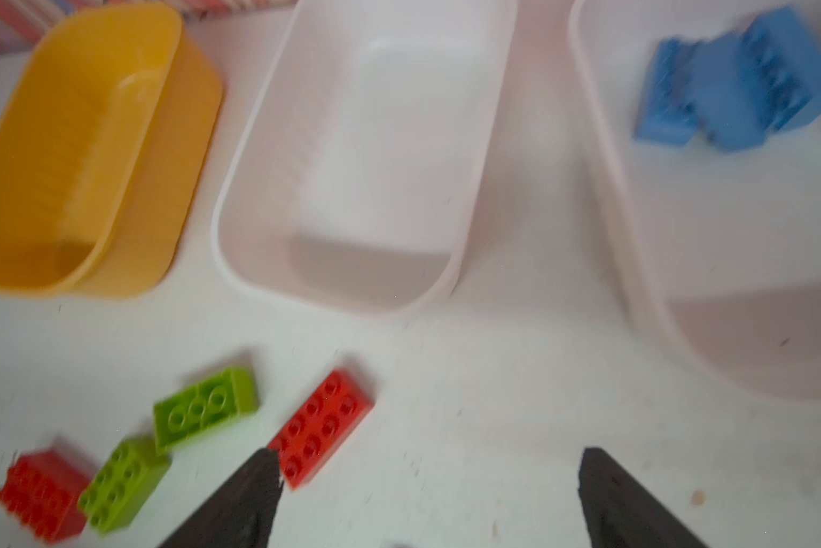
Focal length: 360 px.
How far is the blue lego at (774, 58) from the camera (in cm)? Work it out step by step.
Physical size ~ 6.5 cm
Edge pixels: (751, 24), (815, 118)
Apparent size = sqrt((815 - 751)**2 + (118 - 24)**2) = 114 px
Distance = focal length * physical size / apparent size = 360 * 6.5 / 114 = 20.5 cm
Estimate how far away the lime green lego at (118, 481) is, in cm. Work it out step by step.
Physical size ~ 3.6 cm
Edge pixels: (101, 468), (145, 501)
Apparent size = sqrt((145 - 101)**2 + (501 - 468)**2) = 55 px
Distance = focal length * physical size / apparent size = 360 * 3.6 / 55 = 23.6 cm
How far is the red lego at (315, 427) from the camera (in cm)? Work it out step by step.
Physical size ~ 3.4 cm
Edge pixels: (297, 411), (338, 446)
Apparent size = sqrt((338 - 297)**2 + (446 - 411)**2) = 54 px
Distance = focal length * physical size / apparent size = 360 * 3.4 / 54 = 22.7 cm
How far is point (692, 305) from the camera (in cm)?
21.3
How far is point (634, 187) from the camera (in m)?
0.238
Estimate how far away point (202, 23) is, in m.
0.394
